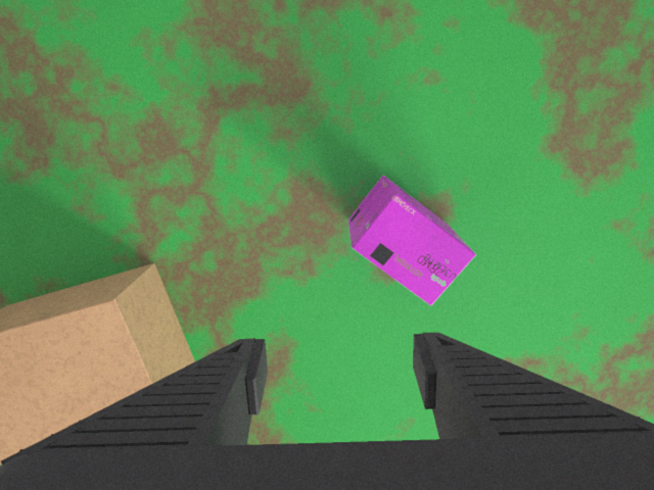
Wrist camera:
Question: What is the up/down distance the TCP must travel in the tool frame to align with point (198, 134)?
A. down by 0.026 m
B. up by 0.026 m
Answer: B

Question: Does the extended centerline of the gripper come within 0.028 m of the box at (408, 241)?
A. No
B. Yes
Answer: A

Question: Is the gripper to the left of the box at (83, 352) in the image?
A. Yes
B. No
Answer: B

